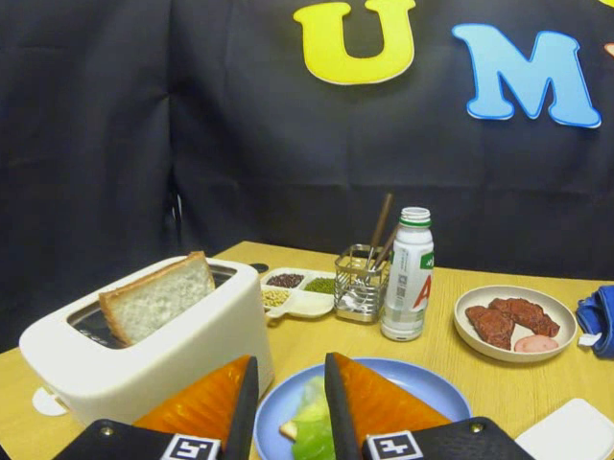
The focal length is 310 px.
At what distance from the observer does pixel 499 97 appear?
0.53 meters

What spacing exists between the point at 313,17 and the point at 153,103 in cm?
53.2

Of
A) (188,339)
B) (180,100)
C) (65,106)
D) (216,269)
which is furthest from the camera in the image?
(180,100)

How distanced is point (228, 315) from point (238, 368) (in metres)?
0.10

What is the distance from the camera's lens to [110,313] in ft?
0.55

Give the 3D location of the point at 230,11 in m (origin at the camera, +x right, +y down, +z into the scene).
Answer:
(-0.218, -0.749, 0.673)

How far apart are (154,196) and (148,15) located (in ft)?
2.24

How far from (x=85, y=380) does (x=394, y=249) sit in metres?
0.36

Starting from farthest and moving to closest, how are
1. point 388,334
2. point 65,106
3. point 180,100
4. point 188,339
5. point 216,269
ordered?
point 180,100 > point 65,106 > point 388,334 > point 216,269 > point 188,339

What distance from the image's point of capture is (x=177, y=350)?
161mm

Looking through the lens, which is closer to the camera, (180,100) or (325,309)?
(325,309)

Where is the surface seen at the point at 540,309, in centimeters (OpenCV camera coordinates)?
(38.3, 14.8, 37.8)

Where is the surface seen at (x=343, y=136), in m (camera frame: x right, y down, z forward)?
(0.087, -0.247, 0.681)

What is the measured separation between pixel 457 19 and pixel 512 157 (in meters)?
0.41

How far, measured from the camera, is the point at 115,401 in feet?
0.37

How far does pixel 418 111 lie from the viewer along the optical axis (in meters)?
0.61

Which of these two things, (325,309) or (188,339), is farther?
(325,309)

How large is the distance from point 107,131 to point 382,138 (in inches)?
27.43

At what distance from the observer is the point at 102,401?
108mm

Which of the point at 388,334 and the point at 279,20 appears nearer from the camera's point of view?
the point at 388,334

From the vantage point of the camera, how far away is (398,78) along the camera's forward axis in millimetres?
605

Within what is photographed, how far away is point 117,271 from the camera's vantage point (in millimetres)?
748

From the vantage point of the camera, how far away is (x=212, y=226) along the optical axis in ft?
2.90
